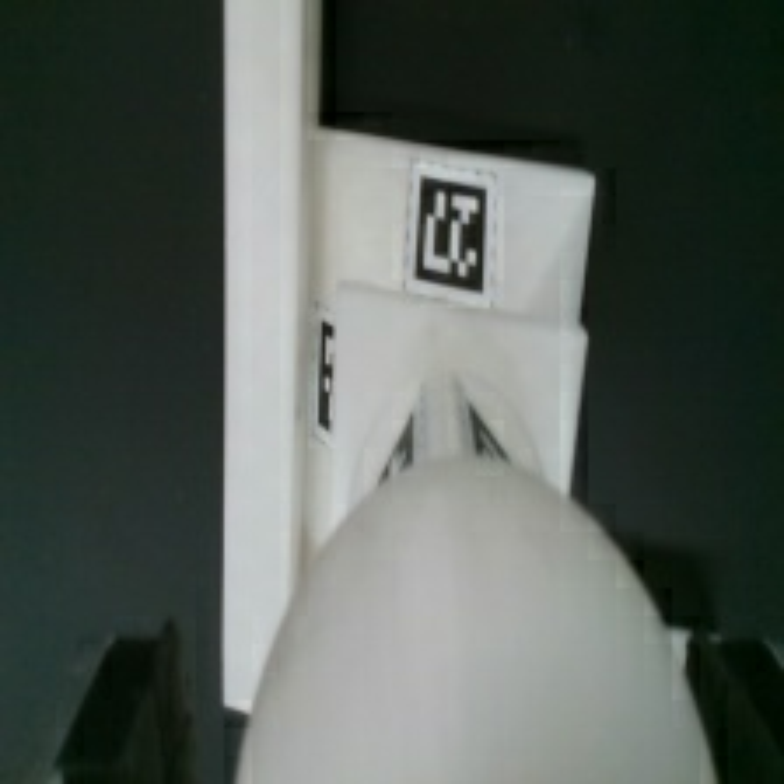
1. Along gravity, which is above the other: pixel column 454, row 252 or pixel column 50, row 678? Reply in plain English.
Pixel column 454, row 252 is higher.
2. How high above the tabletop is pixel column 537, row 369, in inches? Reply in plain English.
It's 2.6 inches up.
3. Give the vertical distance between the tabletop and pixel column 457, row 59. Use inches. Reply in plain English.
Its height is 0.0 inches.
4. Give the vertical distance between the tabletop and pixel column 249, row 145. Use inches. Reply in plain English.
Its height is 1.2 inches.
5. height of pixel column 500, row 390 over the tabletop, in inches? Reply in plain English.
It's 2.6 inches up.
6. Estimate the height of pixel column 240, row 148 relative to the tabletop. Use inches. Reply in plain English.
Its height is 1.2 inches.
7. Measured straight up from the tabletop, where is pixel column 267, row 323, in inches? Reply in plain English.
It's 1.2 inches up.
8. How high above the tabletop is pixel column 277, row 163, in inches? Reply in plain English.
Its height is 1.2 inches.
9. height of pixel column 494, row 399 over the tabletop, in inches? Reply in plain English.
It's 2.7 inches up.
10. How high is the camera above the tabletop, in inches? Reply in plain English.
It's 7.2 inches up.
